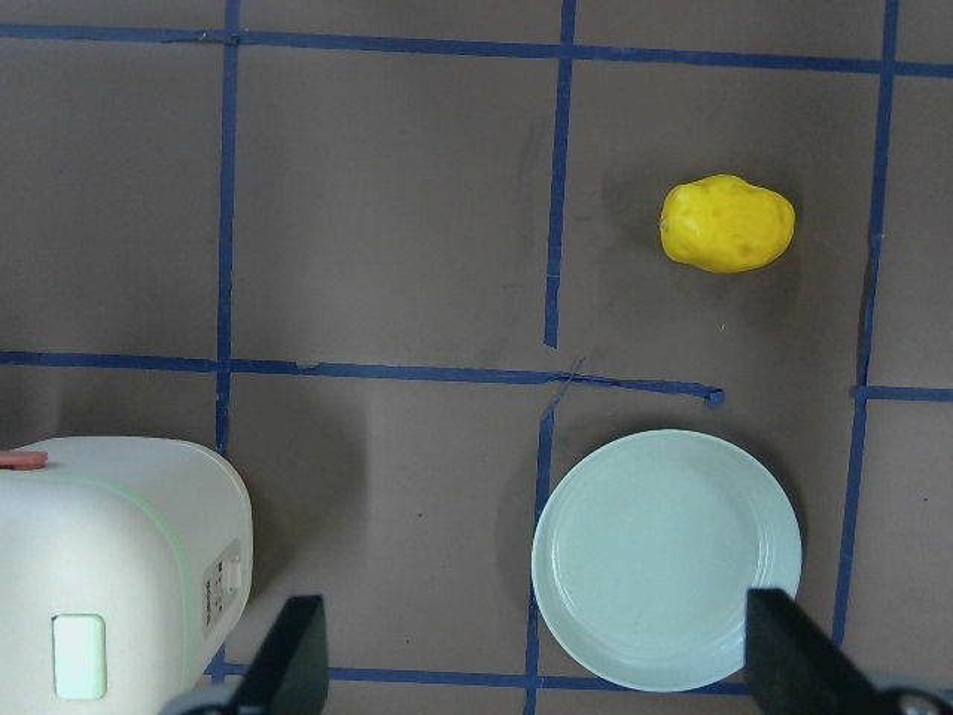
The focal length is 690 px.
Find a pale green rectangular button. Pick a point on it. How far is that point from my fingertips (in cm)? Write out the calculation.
Where the fingertips would meet: pixel (532, 611), depth ≈ 16.0 cm
Pale green rectangular button: pixel (78, 633), depth ≈ 34.1 cm
Forward = object depth - fingertip depth = 34.1 - 16.0 = 18.1 cm
Right of the fingertips ≈ -21.4 cm
Down from the fingertips ≈ 8.0 cm
Straight-line distance = √(forward² + right² + down²) = √(18.1² + (-21.4)² + 8.0²) = 29.1 cm
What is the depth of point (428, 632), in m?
0.534
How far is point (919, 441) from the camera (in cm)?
52.5
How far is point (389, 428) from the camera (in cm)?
52.1
